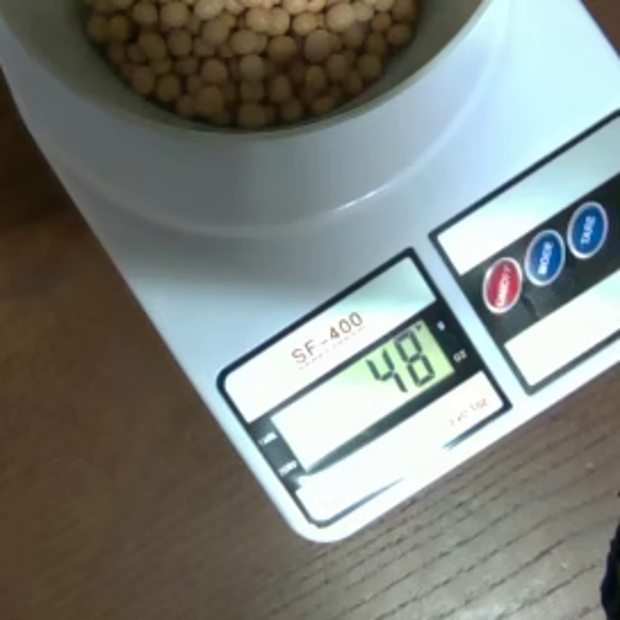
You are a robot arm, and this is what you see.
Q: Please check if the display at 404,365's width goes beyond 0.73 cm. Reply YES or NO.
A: YES
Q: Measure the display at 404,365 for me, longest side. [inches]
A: Somewhere around 2.0 in.
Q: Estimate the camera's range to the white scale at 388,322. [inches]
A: 8.3 in or so.
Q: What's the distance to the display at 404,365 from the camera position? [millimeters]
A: Looks like 212 mm.
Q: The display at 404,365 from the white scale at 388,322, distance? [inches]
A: Estimated: 0.5 in.
